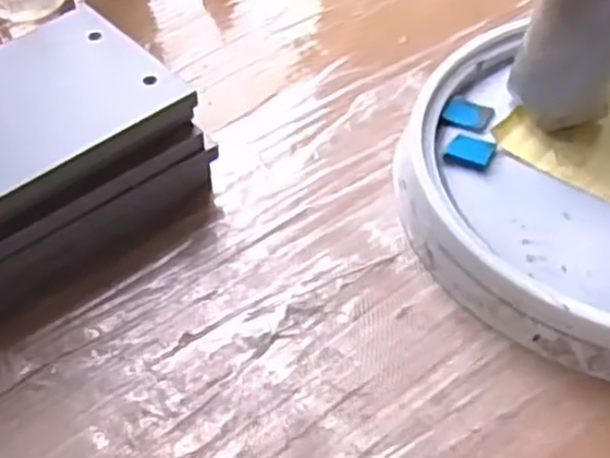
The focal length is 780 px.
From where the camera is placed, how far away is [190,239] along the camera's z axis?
0.512 metres

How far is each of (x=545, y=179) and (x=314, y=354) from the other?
0.189 metres

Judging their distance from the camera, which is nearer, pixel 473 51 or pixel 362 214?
pixel 362 214

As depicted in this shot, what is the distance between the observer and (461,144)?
53.4 cm

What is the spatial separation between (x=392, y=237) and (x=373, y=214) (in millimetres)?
24

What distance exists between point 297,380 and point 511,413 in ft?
0.379

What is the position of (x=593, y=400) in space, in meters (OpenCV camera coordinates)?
(0.155, 0.095, 0.438)

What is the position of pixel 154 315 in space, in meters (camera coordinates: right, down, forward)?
(-0.092, 0.053, 0.463)

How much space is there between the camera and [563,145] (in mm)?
547

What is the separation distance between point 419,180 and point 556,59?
0.369 feet

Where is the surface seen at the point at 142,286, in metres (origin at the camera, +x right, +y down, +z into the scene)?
(-0.103, 0.036, 0.484)

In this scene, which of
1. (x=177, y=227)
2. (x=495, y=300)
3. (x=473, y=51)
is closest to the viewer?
(x=495, y=300)

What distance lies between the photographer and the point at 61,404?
418 millimetres

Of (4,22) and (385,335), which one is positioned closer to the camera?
(385,335)

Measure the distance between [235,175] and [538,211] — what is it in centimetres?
19.6

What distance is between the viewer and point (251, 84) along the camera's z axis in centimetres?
61.8

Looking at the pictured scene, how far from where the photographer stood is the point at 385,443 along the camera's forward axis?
41.2 centimetres

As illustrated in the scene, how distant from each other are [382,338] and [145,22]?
488mm

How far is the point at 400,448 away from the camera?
408 millimetres

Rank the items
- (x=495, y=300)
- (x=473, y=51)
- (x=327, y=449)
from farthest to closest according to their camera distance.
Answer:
(x=473, y=51) → (x=495, y=300) → (x=327, y=449)

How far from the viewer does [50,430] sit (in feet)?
1.332

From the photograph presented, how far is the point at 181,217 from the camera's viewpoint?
526 mm

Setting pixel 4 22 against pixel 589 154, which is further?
pixel 4 22
